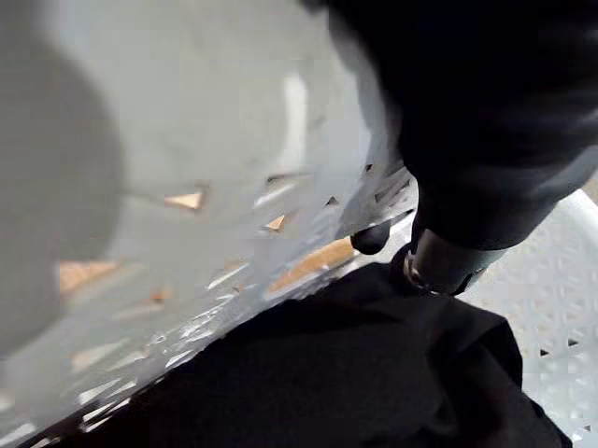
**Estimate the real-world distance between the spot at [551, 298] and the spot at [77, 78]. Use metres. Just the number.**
0.220

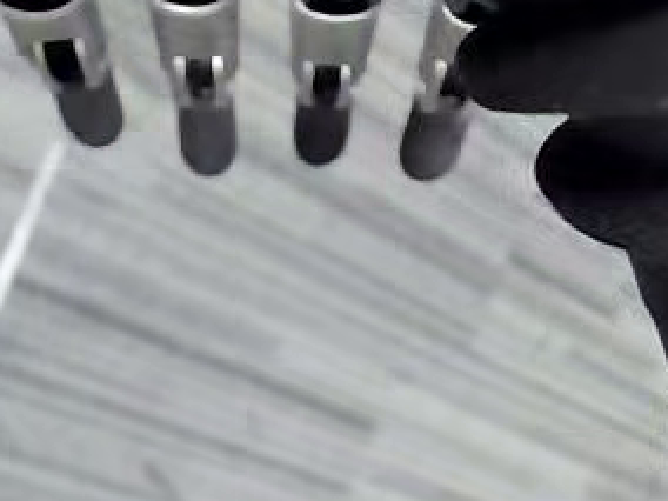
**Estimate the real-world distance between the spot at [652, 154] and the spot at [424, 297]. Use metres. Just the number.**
0.725

